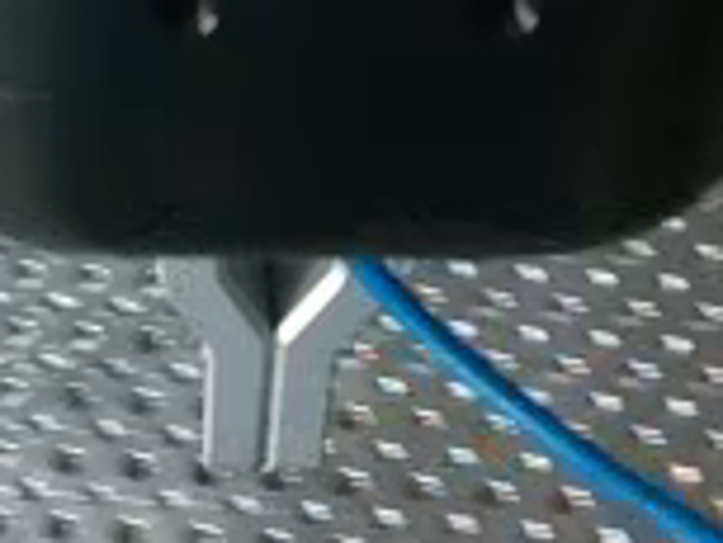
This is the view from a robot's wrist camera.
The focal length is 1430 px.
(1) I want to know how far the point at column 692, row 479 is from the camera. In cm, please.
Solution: 41.1 cm
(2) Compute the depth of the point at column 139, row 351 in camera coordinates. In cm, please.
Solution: 42.1 cm
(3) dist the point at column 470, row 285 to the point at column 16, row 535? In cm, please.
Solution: 15.3 cm
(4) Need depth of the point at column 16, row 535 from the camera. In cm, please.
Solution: 39.2 cm
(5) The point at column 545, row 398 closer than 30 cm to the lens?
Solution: no
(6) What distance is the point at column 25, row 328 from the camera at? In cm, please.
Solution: 42.3 cm
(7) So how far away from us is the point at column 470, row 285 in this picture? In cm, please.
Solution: 43.7 cm
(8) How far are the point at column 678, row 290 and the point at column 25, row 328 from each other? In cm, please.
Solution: 19.4 cm
